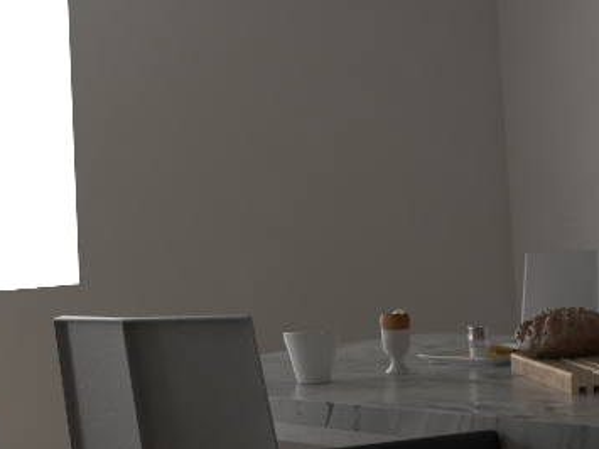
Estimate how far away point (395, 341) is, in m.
2.463
